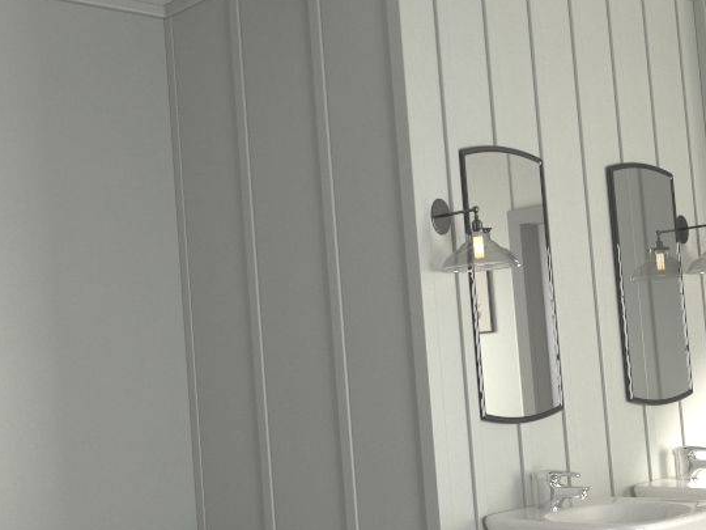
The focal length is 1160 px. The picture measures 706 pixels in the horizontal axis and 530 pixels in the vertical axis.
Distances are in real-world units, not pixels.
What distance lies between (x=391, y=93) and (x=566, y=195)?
0.83 meters

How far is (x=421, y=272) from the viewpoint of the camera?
3443 mm

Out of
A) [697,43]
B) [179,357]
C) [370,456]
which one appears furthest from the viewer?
[697,43]

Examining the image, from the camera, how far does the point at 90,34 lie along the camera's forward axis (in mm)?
4122

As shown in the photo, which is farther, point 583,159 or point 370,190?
point 583,159

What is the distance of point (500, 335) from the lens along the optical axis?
3.66 meters

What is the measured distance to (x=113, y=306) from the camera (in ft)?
13.3

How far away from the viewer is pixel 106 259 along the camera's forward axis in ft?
13.3

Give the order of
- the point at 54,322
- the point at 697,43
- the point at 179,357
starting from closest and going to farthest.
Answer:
the point at 54,322
the point at 179,357
the point at 697,43

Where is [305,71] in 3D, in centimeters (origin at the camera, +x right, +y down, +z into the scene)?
(-16, -63, 382)

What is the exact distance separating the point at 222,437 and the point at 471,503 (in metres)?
1.03

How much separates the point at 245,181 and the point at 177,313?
1.95ft

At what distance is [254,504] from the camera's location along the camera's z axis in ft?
13.1

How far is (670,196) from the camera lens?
4.47m

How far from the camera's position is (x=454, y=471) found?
11.3 ft

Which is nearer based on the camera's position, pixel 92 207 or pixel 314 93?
pixel 314 93

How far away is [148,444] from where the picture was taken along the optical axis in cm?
409

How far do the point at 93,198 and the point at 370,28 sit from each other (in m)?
1.17

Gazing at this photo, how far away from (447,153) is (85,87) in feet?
4.47

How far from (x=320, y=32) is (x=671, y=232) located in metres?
1.59

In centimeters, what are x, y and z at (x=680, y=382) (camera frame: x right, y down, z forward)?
(120, 44, 437)

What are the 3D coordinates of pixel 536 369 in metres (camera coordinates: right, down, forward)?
(0.59, 0.34, 3.77)

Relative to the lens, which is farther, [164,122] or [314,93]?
[164,122]
